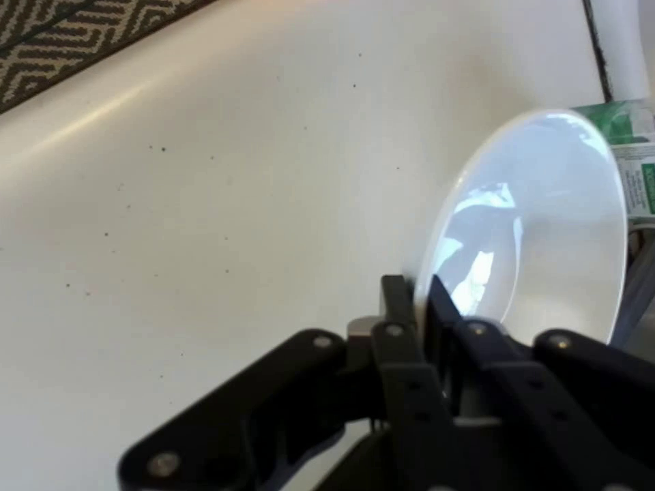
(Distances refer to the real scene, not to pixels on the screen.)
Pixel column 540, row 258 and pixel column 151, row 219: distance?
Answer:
16.0 cm
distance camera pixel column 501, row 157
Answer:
18.3 cm
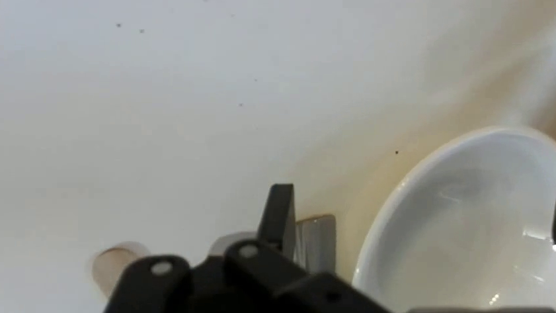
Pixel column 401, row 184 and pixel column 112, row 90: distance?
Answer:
12.0 cm
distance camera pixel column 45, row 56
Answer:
16.4 cm
